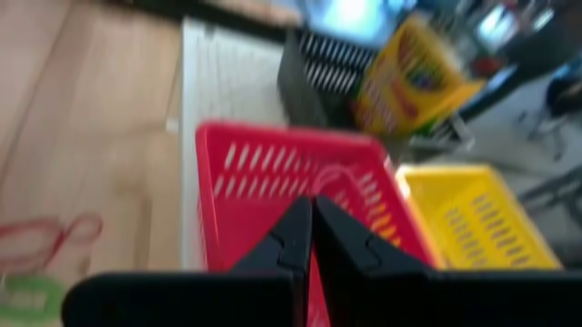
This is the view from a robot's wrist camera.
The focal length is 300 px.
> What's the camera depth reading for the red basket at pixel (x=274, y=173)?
6.6 in
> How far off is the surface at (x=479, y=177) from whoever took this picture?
9.0 in
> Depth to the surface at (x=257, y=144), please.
5.9 in
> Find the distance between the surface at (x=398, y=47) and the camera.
9.1 in
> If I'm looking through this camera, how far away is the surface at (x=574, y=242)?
88.6 in
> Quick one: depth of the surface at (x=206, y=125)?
5.1 in
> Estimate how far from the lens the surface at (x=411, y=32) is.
8.7 in
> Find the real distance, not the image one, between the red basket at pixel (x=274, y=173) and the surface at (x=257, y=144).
1.0 in
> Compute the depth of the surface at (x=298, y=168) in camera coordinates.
6.8 in
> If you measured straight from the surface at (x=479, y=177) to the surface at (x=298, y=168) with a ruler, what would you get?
6.1 in
